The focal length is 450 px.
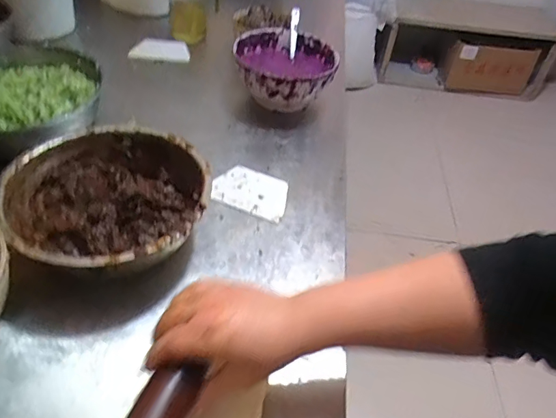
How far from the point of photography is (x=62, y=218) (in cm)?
50.0

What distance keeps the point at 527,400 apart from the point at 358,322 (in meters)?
0.161

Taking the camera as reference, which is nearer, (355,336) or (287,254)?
(355,336)

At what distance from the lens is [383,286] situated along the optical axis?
36.1 cm

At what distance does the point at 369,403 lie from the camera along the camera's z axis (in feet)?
1.777

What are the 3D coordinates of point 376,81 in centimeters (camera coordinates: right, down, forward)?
(60.2, -78.4, 274.6)

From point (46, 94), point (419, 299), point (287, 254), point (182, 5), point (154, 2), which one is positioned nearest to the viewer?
point (419, 299)

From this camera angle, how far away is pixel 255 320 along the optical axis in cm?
35.3

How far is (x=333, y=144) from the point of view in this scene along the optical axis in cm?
71.5

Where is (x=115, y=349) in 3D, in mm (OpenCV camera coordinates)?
(-158, 136, 434)

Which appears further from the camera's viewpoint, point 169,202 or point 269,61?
point 269,61

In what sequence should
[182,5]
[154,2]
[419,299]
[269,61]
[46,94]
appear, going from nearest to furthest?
[419,299] → [46,94] → [269,61] → [182,5] → [154,2]

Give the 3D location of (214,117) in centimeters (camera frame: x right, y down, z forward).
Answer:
(-13.4, -19.2, 93.8)

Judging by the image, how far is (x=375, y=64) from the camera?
105.75 inches

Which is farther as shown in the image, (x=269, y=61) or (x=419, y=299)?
(x=269, y=61)

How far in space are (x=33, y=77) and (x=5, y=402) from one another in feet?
1.637

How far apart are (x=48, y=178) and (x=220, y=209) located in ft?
0.701

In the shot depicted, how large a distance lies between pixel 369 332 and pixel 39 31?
0.868 m

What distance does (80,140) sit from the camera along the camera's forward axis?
55.9cm

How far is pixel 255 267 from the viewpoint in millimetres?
537

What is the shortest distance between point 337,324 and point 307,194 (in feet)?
0.947

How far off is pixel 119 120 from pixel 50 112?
16.07 inches

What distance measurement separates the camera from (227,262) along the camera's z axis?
53.8cm
